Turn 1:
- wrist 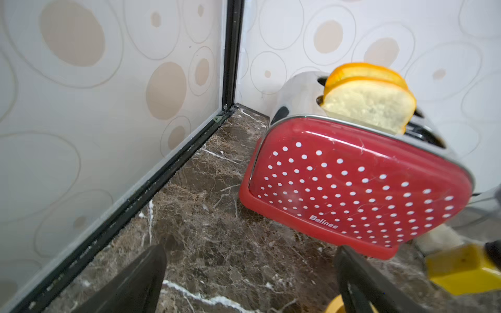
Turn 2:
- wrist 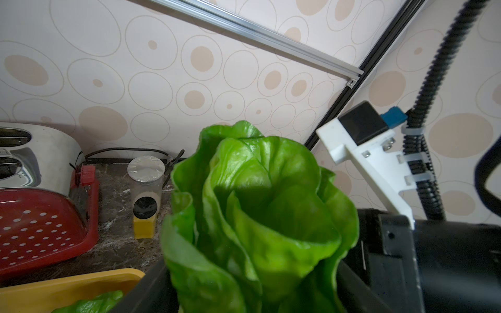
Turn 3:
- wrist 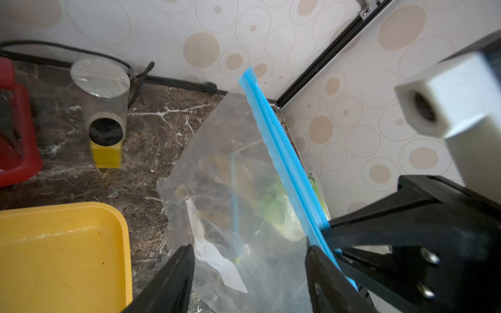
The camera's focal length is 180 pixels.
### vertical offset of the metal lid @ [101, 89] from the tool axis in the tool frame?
Up by 55 mm.

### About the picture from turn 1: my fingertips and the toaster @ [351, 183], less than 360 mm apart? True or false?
True.

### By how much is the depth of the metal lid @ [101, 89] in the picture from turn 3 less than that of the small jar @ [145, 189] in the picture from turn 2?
114 mm.

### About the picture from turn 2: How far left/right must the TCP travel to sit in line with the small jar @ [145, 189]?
Left by 216 mm.

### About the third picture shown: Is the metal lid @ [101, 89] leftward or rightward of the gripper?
Left.

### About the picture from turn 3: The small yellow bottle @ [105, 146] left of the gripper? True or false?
True.

